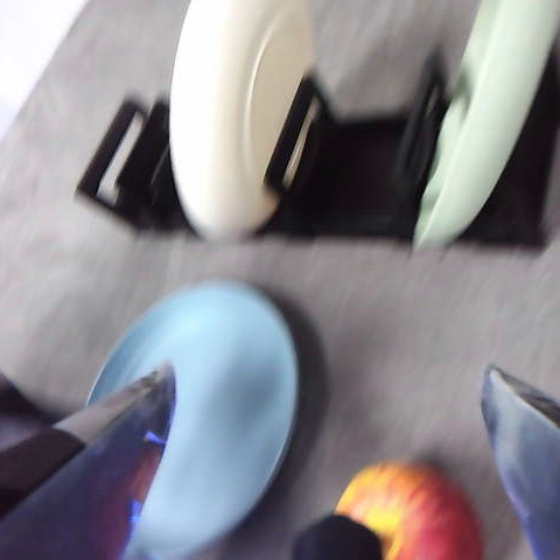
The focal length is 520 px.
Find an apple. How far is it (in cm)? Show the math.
Pixel: (420, 516)
Edge pixels: (336, 511), (474, 511)
Size in the image = 474 - 336 = 138 px
Physical size ≈ 6.7 cm
Depth = focal length * physical size / size in the image = 520 * 6.7 / 138 = 25.2 cm
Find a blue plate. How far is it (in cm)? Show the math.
Pixel: (225, 341)
Edge pixels: (170, 298), (236, 524)
Size in the image = sqrt((236 - 170)^2 + (524 - 298)^2) = 235 px
Physical size ≈ 18.8 cm
Depth = focal length * physical size / size in the image = 520 * 18.8 / 235 = 41.6 cm
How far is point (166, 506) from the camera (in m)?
0.38
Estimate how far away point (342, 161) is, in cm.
44.5
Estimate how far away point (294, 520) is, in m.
0.33
